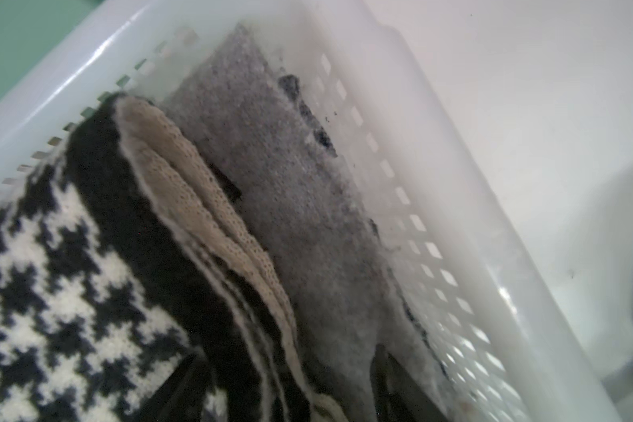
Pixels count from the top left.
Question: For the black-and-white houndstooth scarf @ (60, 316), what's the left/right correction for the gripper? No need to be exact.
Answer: Left by 3 inches

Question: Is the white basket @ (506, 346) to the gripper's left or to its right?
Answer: Right

